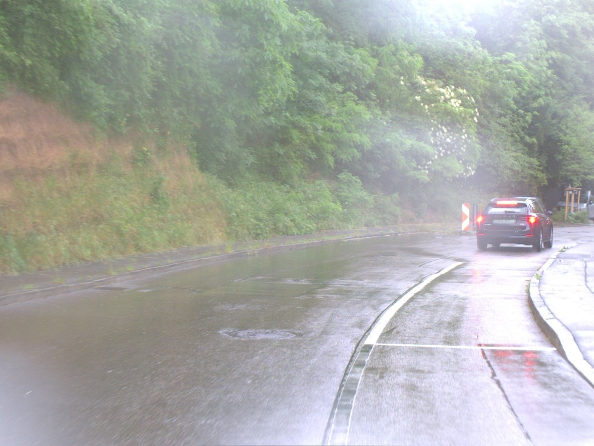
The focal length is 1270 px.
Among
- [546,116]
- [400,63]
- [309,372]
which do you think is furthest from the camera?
[546,116]

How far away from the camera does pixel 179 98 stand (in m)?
32.7

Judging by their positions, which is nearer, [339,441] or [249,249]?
[339,441]

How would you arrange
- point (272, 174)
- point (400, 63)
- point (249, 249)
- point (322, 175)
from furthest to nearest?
point (400, 63) → point (322, 175) → point (272, 174) → point (249, 249)

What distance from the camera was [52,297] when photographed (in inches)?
707

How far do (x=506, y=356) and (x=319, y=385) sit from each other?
3.08 meters

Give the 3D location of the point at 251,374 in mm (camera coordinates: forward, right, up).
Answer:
(10967, -389, -1300)

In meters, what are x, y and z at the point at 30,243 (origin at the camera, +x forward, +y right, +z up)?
(21.93, -4.60, -0.35)

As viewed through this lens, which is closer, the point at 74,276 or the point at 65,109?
the point at 74,276

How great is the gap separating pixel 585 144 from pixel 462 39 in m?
12.2

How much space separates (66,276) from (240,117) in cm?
1645

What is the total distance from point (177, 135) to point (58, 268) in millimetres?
11259

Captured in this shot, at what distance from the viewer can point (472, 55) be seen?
57698mm

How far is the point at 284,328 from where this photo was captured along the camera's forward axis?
14641 millimetres

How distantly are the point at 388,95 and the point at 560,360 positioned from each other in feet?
130

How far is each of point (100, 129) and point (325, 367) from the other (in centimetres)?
1789

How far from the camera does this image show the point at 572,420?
348 inches

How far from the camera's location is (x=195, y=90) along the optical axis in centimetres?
3379

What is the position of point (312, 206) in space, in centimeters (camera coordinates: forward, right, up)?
(4110, 51, 51)

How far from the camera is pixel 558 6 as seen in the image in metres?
73.0

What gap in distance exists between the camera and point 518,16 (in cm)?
7394

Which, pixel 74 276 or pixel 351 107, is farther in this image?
pixel 351 107

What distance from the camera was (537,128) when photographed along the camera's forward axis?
67550 millimetres
